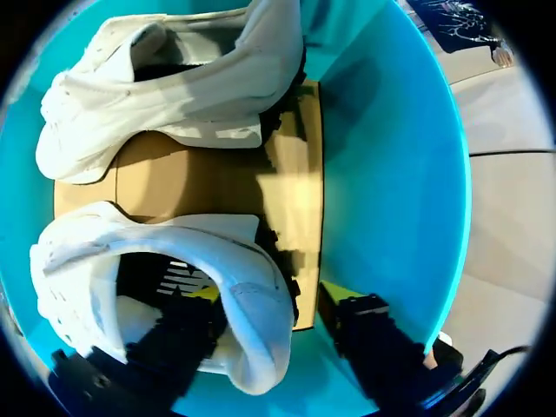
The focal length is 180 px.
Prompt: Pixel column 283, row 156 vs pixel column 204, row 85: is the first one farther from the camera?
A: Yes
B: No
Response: A

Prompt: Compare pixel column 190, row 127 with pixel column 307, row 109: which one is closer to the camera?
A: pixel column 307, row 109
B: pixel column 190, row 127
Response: B

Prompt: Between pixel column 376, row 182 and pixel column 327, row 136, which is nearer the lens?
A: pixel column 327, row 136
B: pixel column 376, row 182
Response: B

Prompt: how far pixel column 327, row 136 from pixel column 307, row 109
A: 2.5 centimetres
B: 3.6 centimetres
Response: B

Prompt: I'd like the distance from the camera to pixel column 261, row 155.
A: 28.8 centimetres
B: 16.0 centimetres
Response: B

